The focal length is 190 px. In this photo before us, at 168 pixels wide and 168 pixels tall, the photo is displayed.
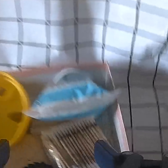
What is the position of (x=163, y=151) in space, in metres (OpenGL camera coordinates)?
(0.117, -0.093, -0.251)

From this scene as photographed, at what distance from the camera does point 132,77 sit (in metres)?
0.314

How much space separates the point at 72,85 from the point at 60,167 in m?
0.092

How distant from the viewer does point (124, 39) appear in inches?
10.92

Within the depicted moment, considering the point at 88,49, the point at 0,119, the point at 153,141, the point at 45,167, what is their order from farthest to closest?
the point at 88,49
the point at 153,141
the point at 0,119
the point at 45,167

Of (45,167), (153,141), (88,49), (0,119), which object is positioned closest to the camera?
(45,167)

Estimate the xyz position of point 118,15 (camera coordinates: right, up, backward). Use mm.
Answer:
(51, 96, -264)

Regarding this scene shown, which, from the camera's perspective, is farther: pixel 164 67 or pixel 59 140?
pixel 164 67

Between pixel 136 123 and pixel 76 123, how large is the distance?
0.102 meters

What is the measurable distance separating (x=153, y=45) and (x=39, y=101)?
17.4 centimetres

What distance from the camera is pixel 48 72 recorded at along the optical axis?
0.270 meters

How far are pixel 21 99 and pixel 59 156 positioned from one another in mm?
75

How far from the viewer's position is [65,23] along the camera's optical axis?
0.269 m

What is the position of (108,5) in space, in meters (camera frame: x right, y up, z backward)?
(0.037, 0.112, -0.263)

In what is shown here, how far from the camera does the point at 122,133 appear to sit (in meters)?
0.216

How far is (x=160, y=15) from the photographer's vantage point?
0.230m

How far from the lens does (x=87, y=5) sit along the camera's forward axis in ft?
0.879

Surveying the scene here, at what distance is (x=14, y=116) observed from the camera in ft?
0.741

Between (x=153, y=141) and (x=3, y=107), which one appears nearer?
(x=3, y=107)

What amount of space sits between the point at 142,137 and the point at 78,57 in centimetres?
15.5

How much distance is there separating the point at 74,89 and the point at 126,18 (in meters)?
0.129

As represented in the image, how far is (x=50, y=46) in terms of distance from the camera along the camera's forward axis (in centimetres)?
28.7

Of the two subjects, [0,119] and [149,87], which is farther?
[149,87]
